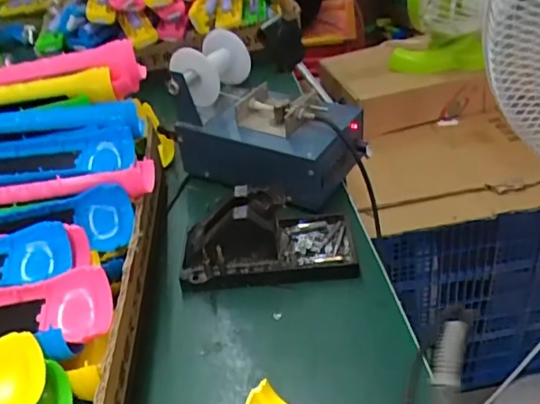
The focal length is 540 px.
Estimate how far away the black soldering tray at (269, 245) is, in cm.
48.9
